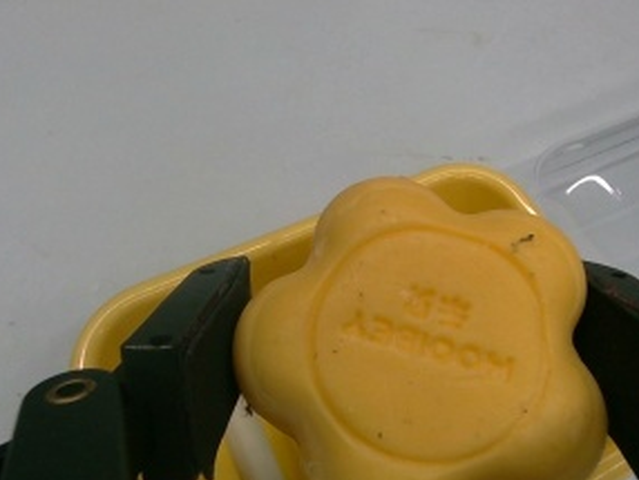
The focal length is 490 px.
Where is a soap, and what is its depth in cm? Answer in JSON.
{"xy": [412, 369], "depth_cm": 7.0}
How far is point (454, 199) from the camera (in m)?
0.146
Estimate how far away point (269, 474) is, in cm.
13.2
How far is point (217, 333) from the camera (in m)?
0.077
